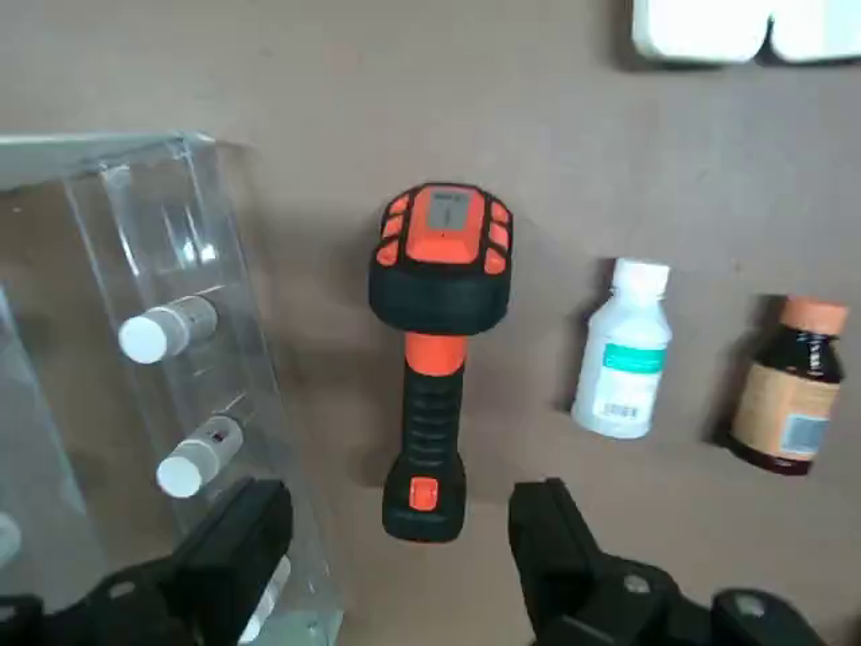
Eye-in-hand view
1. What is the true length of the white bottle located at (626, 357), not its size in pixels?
The overall length of the white bottle located at (626, 357) works out to 99 mm.
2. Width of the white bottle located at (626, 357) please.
Edge to edge, the white bottle located at (626, 357) spans 41 mm.
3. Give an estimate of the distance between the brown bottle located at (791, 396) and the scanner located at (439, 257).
The direct distance between the brown bottle located at (791, 396) and the scanner located at (439, 257) works out to 213 mm.
